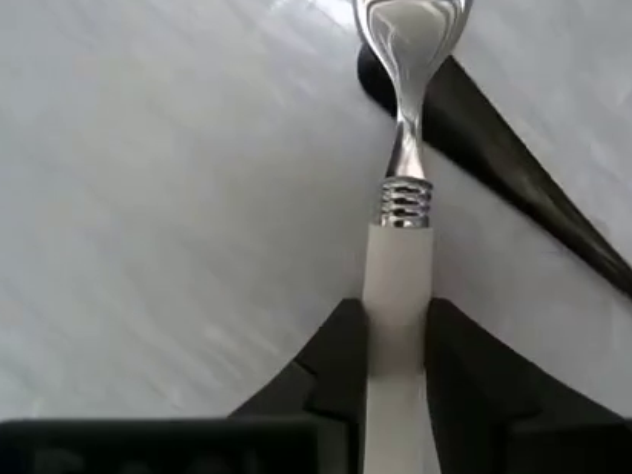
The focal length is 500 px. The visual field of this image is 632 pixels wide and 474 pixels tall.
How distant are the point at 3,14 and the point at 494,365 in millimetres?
111

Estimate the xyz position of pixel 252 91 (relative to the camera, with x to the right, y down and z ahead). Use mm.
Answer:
(-13, -29, 101)

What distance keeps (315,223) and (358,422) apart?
0.046 metres

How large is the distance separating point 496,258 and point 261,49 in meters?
0.066

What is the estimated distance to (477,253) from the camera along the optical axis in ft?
0.354

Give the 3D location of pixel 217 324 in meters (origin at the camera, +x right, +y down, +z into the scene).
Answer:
(-0.021, 0.019, 0.109)

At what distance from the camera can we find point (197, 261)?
107 mm

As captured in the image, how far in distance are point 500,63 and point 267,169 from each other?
0.175 feet

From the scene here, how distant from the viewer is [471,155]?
0.104m

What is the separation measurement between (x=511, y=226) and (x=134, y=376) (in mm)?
89

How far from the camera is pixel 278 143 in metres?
0.103

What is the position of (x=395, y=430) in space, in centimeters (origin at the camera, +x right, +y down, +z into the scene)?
(1.6, 3.8, 9.8)

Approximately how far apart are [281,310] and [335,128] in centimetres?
4.0

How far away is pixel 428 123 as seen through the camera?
0.339 feet

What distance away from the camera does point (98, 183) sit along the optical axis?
105mm

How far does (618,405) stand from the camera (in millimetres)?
113

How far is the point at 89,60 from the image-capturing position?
0.332 ft

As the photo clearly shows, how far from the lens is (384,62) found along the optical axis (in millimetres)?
97
